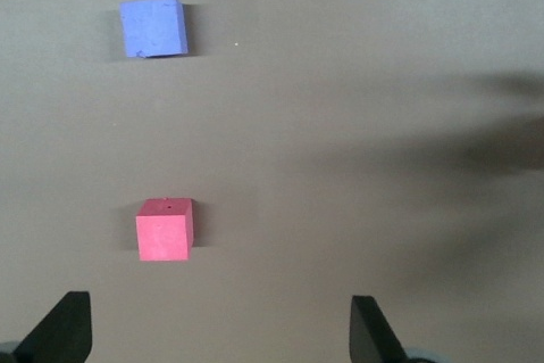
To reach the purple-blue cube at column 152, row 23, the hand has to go left.
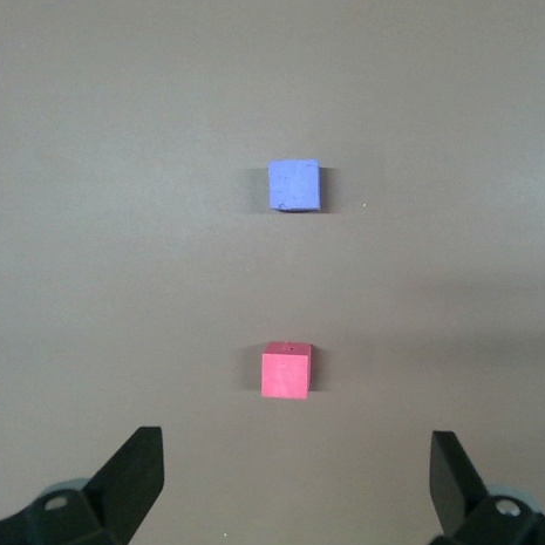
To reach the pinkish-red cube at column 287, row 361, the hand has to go left.
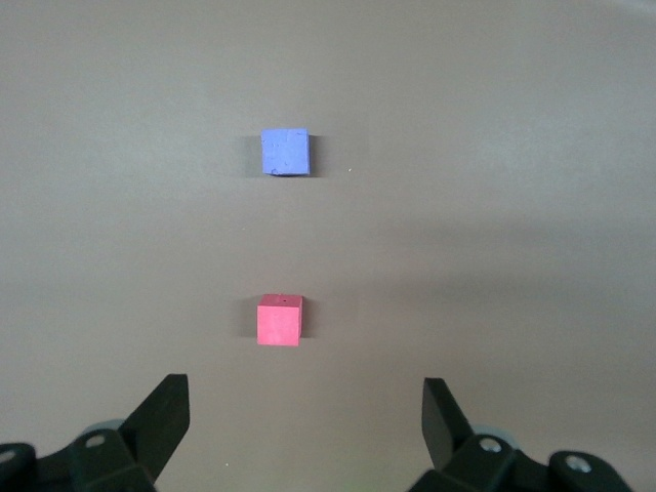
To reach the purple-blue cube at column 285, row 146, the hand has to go left.
